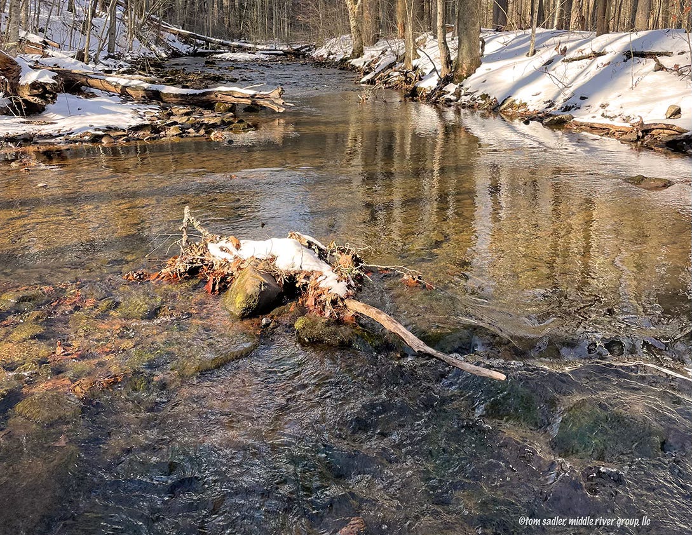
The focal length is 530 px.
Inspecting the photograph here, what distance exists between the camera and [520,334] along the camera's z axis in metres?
3.78

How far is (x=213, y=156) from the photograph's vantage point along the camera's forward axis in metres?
10.1

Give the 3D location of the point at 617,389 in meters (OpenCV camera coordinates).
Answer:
(1.61, 0.73, 3.15)

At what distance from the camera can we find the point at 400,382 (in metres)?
3.29

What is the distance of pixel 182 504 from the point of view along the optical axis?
7.91 ft

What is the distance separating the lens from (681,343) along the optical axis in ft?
11.9

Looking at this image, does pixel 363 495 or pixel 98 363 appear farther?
pixel 98 363

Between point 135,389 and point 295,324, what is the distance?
3.89 feet

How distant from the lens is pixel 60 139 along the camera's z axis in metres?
11.3

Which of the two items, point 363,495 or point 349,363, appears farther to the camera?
point 349,363

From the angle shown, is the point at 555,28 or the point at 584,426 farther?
the point at 555,28

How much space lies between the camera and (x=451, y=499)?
2441 millimetres

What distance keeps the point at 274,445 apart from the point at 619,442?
1.80m

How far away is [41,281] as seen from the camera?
15.2 feet

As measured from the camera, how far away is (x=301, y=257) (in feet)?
14.2

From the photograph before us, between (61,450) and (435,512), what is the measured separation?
6.22 ft

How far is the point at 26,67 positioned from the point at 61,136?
2.41m

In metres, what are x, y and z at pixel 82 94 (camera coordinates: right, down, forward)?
(-7.13, -4.68, 14.39)

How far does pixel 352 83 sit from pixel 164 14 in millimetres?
36407

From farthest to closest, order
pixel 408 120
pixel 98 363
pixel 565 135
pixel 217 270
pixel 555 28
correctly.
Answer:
1. pixel 555 28
2. pixel 408 120
3. pixel 565 135
4. pixel 217 270
5. pixel 98 363

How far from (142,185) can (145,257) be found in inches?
123

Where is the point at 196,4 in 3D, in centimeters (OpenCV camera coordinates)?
(-1541, -2711, 5475)

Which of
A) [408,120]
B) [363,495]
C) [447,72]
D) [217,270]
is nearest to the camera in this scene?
[363,495]
